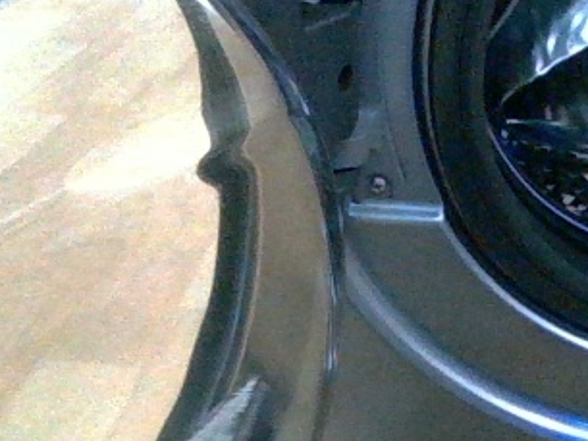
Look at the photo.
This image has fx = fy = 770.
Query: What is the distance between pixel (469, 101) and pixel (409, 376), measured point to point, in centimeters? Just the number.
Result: 18.4
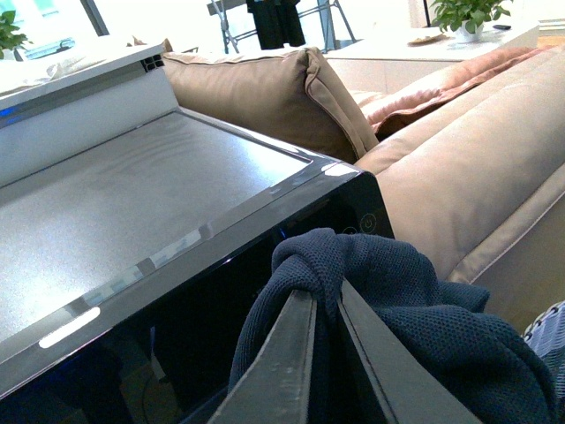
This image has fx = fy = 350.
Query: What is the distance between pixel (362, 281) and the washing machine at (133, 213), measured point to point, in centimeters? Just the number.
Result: 32.2
